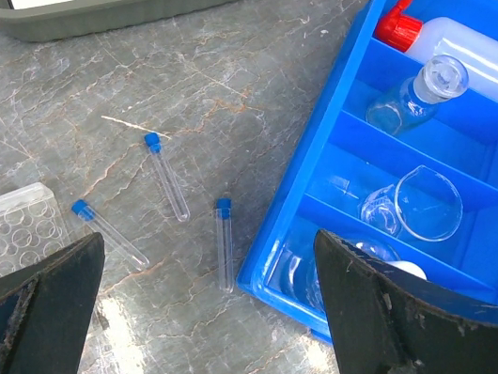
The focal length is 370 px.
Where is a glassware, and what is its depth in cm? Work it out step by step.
Location: (409, 104)
Edges: (405, 80), (432, 116)
Apparent size = √((432 − 405)² + (116 − 80)²) = 45 px
Real size ≈ 4.0 cm
Distance from the camera = focal length × real size / apparent size = 370 × 4.0 / 45 = 32.9 cm
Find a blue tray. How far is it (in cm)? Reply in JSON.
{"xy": [344, 159], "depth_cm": 36.3}
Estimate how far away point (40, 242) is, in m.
0.311
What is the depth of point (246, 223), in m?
0.345
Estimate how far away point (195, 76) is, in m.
0.372
